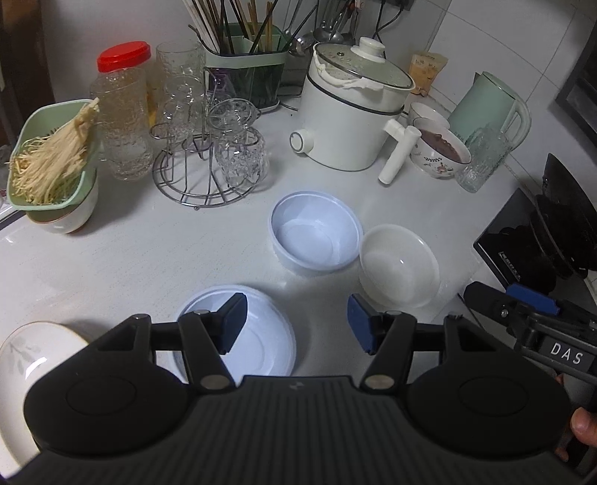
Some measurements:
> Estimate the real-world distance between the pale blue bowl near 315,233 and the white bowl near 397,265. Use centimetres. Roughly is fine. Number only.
13
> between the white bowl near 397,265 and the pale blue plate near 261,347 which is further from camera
white bowl
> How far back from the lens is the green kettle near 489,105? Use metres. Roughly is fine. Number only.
0.51
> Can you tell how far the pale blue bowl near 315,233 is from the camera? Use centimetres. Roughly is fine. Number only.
38
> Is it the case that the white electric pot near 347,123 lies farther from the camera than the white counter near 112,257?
yes
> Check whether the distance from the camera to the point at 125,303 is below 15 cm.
no
